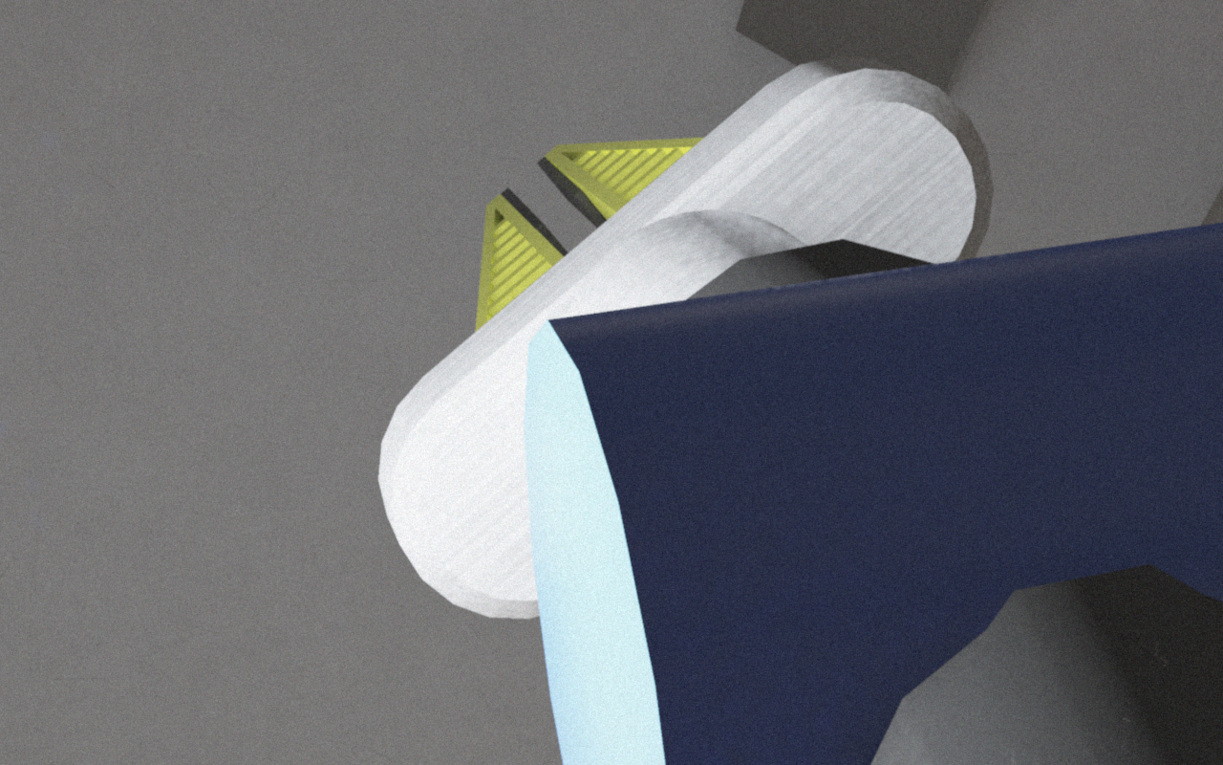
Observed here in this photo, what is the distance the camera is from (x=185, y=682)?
186.2 centimetres

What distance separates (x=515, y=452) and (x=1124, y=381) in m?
0.18

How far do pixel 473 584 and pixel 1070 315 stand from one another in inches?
7.22

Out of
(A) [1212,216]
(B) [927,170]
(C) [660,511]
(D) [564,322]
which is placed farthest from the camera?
(A) [1212,216]

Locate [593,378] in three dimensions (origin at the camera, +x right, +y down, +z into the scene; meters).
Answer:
(-0.002, 0.000, 0.298)

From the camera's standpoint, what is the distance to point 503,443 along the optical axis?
1.519 ft

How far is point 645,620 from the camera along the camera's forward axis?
28.1cm

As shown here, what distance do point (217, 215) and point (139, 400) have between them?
150 mm

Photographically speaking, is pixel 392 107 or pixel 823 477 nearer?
pixel 823 477

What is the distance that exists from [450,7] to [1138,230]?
21.17 inches

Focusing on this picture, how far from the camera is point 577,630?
33.0 centimetres

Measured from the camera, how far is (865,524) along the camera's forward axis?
287 millimetres

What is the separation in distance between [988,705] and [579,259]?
8.16 inches

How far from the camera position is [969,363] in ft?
0.98

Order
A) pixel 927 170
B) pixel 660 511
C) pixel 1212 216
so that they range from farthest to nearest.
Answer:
pixel 1212 216
pixel 927 170
pixel 660 511

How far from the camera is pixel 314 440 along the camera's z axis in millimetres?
1932

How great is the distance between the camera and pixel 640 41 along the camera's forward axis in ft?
6.78

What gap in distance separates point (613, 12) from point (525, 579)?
163.4 centimetres

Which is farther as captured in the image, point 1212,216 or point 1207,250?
point 1212,216

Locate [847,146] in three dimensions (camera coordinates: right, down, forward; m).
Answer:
(0.040, -0.039, 0.463)

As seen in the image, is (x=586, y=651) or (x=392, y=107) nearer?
(x=586, y=651)

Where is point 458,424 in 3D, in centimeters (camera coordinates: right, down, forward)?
(-2.6, 0.7, 46.1)

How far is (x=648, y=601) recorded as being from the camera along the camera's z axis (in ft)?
0.92
